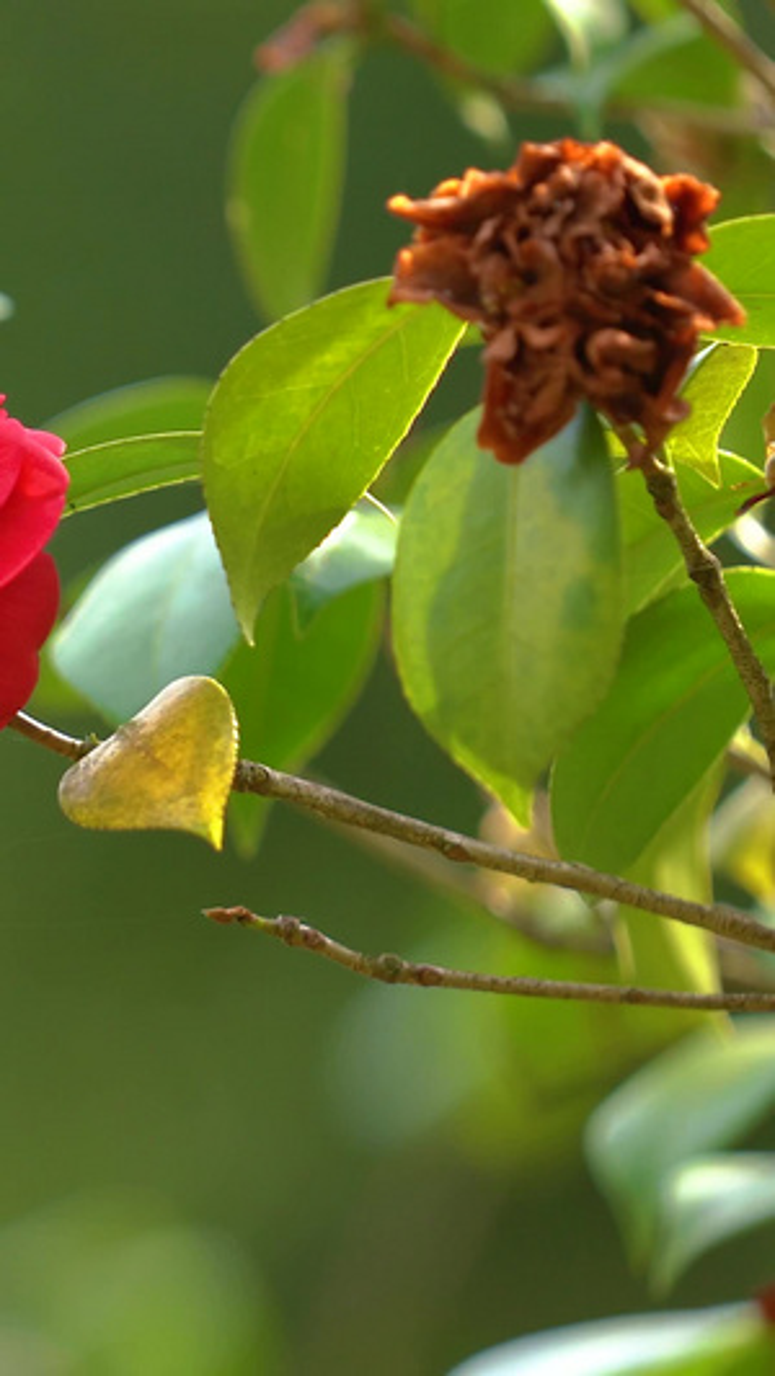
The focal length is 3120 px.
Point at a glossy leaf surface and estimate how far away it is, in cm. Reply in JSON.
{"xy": [507, 600], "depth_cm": 51.7}
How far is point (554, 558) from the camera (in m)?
0.510
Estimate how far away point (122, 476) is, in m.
0.601
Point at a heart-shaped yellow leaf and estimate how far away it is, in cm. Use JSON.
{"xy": [161, 768], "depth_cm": 51.8}
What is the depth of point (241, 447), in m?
0.554
